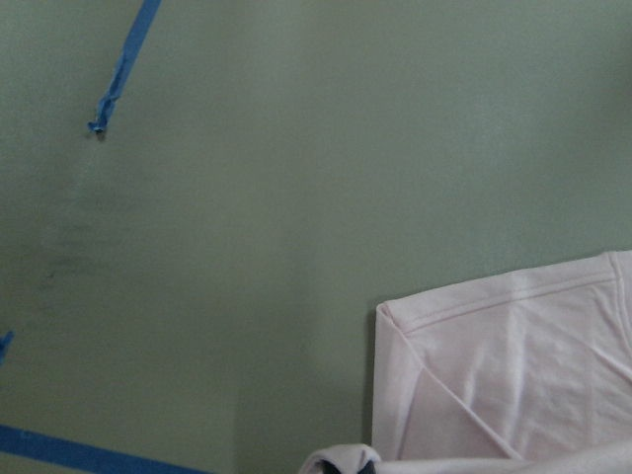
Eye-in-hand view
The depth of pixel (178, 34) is 271 mm.
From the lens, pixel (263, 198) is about 243 mm away.
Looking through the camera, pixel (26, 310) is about 211 mm away.
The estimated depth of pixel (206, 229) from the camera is 234 mm.
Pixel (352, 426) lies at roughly 211 mm from the camera.
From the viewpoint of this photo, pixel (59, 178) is 234 mm away.
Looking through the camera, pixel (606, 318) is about 242 mm away.
